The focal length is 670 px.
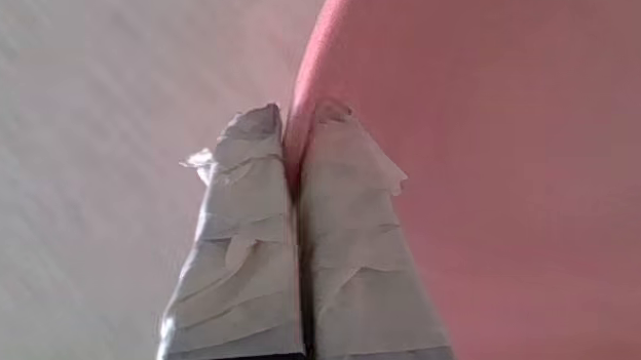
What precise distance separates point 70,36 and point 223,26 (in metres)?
0.03

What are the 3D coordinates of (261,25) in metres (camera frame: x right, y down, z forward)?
(-0.013, -0.034, 0.144)

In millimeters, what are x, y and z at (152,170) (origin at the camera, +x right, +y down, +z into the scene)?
(-43, -2, 164)

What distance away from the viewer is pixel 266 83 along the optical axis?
0.505 feet

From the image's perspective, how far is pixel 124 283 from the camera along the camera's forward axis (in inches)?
7.54

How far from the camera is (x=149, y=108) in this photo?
0.15 metres

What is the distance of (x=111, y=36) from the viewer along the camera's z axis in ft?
0.45

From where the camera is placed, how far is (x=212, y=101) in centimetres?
15.3

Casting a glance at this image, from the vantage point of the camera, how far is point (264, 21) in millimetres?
143

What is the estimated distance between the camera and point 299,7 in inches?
5.66

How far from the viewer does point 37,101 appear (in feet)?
0.47

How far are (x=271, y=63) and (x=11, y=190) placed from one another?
73 mm

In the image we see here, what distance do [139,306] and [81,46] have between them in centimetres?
9.3

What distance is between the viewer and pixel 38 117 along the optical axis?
147 millimetres

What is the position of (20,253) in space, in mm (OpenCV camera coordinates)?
(-83, 21, 175)
